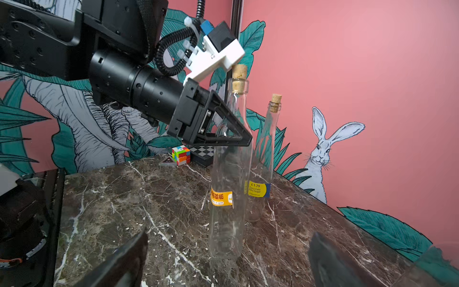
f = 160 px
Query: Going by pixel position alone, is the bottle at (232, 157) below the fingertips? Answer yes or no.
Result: No.
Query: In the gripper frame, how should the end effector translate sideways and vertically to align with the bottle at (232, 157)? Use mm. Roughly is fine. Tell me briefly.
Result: Shift 5 mm to the right and 24 mm down.
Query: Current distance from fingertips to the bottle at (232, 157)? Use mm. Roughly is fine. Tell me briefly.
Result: Distance is 133 mm.
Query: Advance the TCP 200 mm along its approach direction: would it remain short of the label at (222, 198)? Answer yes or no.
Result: no
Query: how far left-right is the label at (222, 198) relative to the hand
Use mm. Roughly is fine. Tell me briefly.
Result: 9 mm to the left, more or less.
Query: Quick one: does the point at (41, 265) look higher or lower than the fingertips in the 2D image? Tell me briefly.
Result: The point at (41, 265) is lower in the 2D image.
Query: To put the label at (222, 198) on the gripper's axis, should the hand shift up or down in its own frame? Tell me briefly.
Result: You'd move down.
